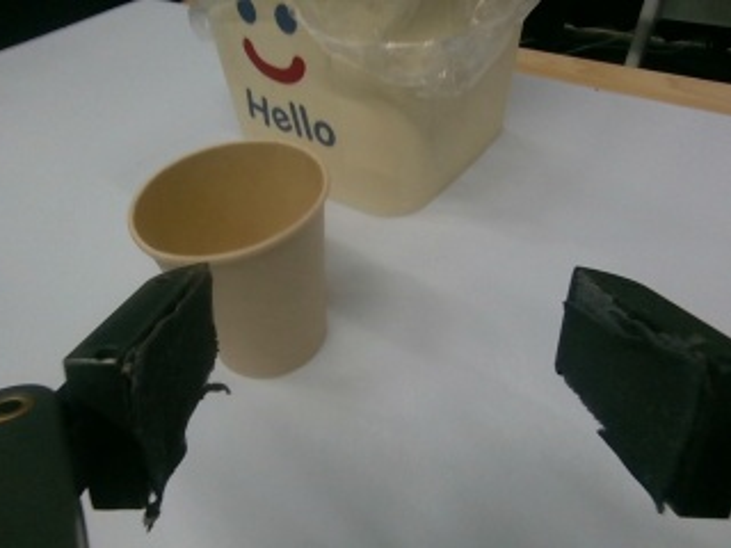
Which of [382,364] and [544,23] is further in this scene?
[544,23]

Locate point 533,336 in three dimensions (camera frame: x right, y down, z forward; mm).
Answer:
(75, 28, 226)

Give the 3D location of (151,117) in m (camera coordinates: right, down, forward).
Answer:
(-0.178, -0.130, 0.402)

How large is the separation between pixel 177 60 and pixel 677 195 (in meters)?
0.448

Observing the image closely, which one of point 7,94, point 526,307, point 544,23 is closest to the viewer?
point 526,307

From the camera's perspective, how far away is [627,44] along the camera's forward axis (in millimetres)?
1702

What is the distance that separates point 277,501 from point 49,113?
415 mm

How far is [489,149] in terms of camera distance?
0.336m

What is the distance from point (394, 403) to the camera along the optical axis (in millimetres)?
206

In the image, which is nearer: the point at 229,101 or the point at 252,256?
the point at 252,256

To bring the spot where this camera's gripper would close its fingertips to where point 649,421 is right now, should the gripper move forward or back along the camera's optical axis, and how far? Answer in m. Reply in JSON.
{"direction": "back", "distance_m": 0.037}

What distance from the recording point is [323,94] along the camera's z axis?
250mm

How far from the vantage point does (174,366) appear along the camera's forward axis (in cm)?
7.7

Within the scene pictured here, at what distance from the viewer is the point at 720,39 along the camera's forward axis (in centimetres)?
159.2

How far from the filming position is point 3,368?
0.227 meters

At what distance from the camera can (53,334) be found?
9.49 inches

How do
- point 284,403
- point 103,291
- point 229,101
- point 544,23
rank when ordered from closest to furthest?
point 284,403
point 103,291
point 229,101
point 544,23

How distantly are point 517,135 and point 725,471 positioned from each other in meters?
0.307

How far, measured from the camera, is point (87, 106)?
1.399 feet

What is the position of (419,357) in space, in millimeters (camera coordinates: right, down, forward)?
(23, 37, 221)

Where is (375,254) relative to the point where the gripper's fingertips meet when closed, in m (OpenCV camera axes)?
(0.003, -0.019, 0.157)

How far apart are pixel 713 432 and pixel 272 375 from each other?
17.2 centimetres

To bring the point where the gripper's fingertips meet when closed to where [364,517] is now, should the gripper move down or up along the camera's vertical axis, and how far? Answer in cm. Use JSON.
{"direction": "down", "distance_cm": 7.7}

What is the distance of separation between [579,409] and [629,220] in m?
0.129

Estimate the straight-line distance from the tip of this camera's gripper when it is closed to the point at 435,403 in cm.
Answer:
10.6

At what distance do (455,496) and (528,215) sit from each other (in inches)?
6.57

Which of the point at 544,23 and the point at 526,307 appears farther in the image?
the point at 544,23
